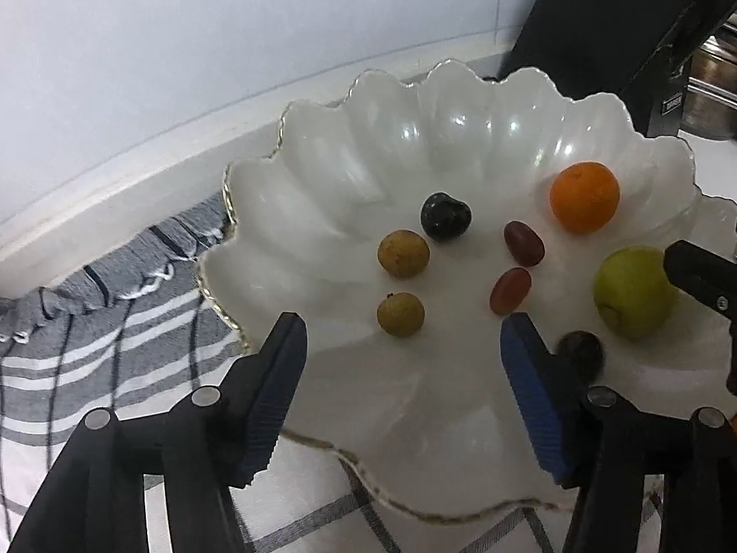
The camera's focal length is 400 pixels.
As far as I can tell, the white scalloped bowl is 16 cm from the camera.
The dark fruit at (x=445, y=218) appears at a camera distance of 23 cm.
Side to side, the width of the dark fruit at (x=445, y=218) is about 3 cm.
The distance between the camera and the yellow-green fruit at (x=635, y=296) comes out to 16 cm.
